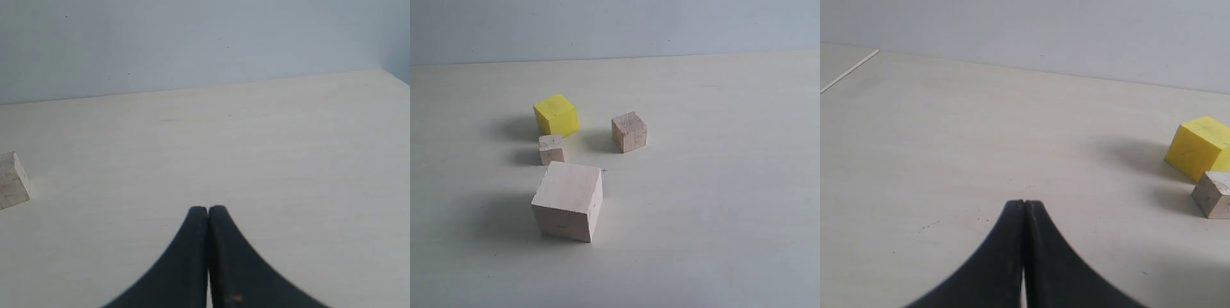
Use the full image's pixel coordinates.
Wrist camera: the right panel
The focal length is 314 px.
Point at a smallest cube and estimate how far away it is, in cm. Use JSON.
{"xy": [1214, 194], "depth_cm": 35.3}
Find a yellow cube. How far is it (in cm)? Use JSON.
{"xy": [1199, 149], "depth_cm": 39.8}
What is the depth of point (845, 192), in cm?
35.1
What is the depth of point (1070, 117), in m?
0.521
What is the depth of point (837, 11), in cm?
63.4
